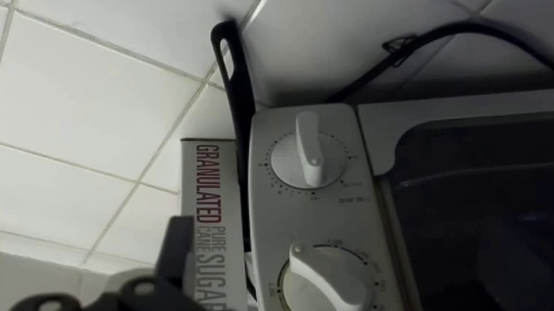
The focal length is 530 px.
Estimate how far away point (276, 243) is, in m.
0.256
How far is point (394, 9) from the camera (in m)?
0.290
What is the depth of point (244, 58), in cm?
30.2
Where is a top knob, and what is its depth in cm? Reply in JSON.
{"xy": [307, 156], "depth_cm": 26.6}
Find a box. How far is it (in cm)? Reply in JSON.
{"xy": [210, 196], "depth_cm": 33.2}
